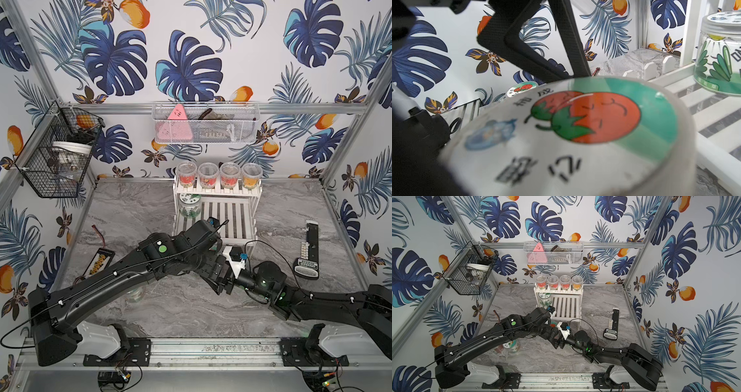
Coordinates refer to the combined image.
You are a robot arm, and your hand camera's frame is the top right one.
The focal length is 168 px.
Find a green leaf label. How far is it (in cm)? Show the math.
Location: (736, 53)
Opposite edges: (734, 94), (737, 42)
Size in the image = √((737 - 734)² + (94 - 42)²) = 52 px
Physical size ≈ 6.5 cm
Distance = focal length · physical size / size in the image = 168 · 6.5 / 52 = 21.0 cm
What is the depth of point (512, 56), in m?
0.116
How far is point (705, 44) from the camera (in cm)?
22.3
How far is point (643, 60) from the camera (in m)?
0.660
